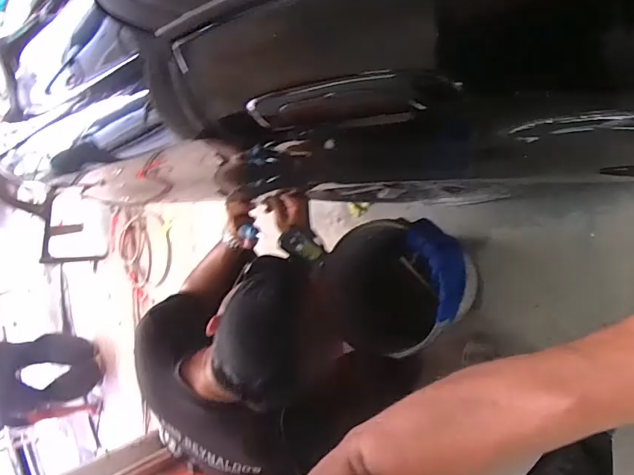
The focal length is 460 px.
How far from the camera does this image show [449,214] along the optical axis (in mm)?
1239

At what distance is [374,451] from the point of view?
254 mm

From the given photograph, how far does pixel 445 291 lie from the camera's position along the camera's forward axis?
0.928 meters

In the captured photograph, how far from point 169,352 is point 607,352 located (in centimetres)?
75.8

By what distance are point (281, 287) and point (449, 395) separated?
523 mm

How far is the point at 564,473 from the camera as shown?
0.627 m

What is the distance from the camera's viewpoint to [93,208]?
258.6 centimetres

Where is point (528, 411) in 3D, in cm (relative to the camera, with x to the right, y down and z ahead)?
(10.2, 8.6, 19.7)

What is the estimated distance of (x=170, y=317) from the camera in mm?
832

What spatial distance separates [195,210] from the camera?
2.082m

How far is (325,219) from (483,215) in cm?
49.3

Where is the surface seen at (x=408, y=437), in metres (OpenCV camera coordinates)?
(0.049, 0.115, 0.244)

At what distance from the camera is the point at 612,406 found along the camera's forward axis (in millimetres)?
167

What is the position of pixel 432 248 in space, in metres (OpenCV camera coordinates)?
(0.237, 0.022, 0.924)

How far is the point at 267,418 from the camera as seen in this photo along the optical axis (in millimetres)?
735
